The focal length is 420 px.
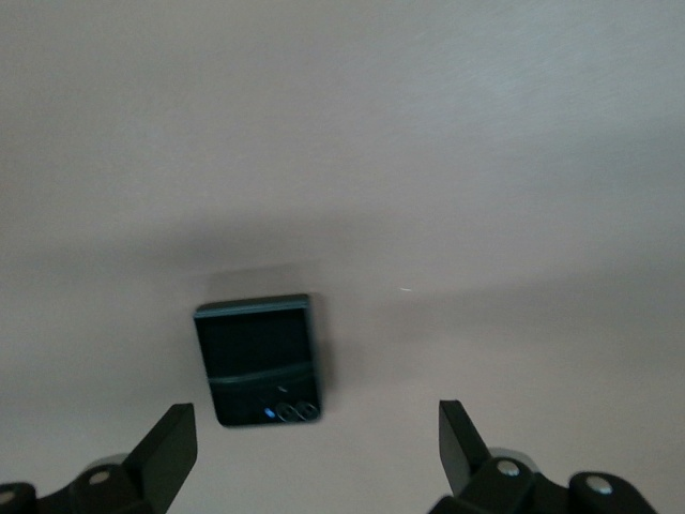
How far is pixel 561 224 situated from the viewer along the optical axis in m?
0.237

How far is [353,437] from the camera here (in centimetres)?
27.7

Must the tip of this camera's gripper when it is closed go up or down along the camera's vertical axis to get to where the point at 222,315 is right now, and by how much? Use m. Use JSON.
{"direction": "up", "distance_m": 0.027}

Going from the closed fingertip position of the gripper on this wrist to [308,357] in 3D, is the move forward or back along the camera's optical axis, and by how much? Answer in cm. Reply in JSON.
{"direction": "forward", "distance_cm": 8.2}

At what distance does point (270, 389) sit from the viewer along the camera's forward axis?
0.252 meters

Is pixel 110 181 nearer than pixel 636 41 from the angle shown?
No

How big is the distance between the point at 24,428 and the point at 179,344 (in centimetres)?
13.6

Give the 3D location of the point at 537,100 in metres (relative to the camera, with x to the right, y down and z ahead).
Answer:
(0.104, -0.086, 0.222)

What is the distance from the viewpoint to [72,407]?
284mm

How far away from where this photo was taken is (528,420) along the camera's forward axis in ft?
0.873

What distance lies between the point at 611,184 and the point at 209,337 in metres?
0.246

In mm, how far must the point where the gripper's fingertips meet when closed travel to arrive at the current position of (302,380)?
89

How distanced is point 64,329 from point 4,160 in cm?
11.0

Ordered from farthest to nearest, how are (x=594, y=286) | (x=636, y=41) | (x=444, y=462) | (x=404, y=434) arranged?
1. (x=404, y=434)
2. (x=594, y=286)
3. (x=636, y=41)
4. (x=444, y=462)

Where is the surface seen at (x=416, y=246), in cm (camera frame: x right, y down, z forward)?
(4.2, -0.7, 24.5)

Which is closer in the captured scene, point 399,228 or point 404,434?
point 399,228

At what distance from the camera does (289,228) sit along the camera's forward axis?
0.809 ft

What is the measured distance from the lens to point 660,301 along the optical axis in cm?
24.3

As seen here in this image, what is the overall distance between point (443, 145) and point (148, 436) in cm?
19.5

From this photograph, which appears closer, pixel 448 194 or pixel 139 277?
pixel 448 194

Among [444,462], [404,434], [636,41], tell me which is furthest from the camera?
[404,434]

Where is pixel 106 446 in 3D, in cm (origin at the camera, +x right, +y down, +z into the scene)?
(-16.9, 13.3, 29.1)

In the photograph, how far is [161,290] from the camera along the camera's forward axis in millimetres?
261

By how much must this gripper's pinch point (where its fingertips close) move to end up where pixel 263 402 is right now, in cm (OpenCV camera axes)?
(-3.9, 2.8, 8.9)

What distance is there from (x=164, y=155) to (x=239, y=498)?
0.240m

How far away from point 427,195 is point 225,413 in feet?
0.589

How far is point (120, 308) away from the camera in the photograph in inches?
10.44
